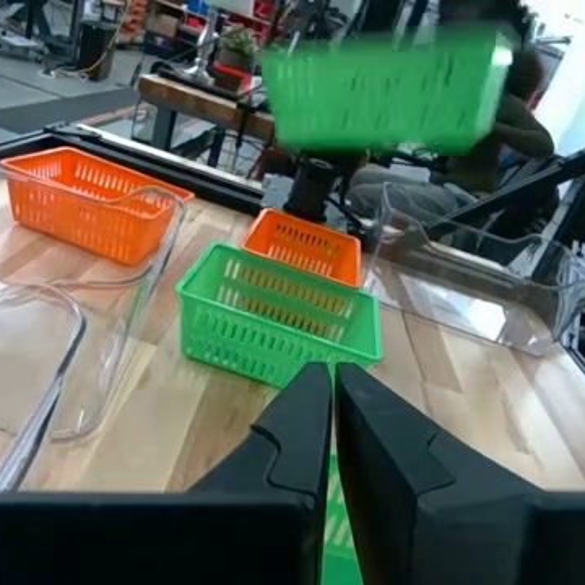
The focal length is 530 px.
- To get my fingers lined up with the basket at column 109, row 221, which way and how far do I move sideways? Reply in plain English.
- My estimate is 181 mm to the left.
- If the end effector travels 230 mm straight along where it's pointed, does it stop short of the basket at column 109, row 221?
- Yes
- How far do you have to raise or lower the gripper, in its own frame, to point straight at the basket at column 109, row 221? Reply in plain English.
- The gripper should go 47 mm down.
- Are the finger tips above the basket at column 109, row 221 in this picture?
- No.
